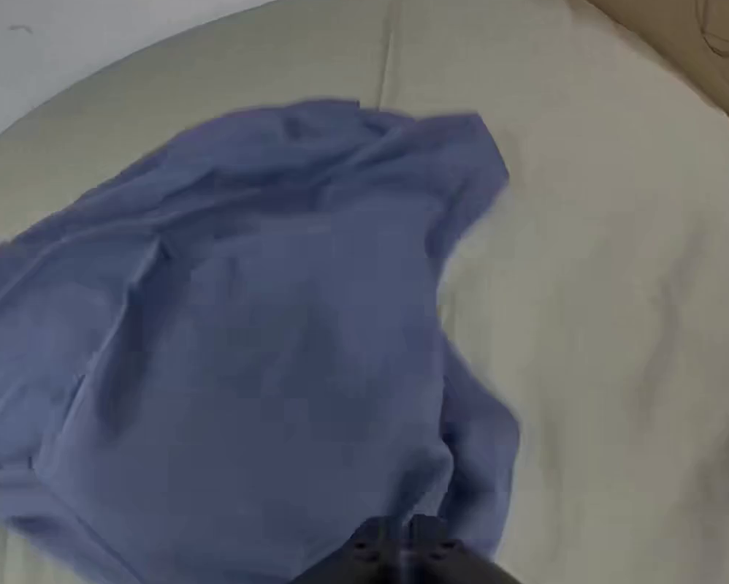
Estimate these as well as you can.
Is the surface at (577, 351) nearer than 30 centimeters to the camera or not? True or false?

true

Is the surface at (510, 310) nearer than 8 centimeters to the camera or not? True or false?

false

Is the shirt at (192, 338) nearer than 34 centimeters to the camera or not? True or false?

true

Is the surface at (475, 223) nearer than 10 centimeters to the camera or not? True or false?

false

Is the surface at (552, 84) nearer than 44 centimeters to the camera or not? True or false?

true

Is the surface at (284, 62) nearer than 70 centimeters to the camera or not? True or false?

true

